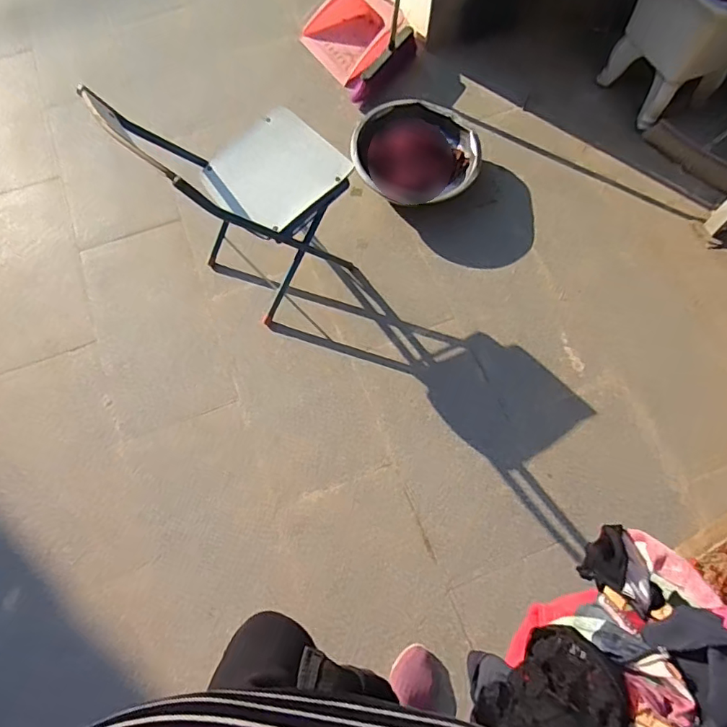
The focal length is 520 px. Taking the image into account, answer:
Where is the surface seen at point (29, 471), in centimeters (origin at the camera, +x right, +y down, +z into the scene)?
(-82.3, 26.5, 126.8)

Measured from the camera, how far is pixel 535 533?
1.187 meters

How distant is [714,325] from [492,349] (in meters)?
0.614

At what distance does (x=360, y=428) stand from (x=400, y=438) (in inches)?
3.98

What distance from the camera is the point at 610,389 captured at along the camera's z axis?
1.321 meters

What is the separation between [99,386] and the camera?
1.327 metres

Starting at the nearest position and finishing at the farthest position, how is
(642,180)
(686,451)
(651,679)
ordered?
(651,679), (686,451), (642,180)

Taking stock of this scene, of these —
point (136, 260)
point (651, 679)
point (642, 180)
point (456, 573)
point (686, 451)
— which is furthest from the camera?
point (642, 180)

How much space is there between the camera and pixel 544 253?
4.833 ft

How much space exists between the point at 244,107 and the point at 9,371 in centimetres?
108.0

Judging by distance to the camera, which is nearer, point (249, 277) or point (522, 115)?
point (249, 277)

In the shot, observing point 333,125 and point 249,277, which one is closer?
point 249,277

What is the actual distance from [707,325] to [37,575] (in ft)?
5.936

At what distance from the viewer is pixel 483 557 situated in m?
1.172

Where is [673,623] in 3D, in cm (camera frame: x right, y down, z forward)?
(21.8, 18.3, 36.2)

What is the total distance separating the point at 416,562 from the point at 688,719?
2.821 ft

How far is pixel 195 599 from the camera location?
1132 mm

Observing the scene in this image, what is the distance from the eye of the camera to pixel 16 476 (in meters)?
1.269

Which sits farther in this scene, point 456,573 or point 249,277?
point 249,277

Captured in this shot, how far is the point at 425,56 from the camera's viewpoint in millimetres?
1859

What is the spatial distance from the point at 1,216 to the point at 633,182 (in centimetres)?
195.2

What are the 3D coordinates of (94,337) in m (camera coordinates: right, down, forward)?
(-0.725, -0.071, 1.387)

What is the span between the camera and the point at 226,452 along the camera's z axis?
49.59 inches
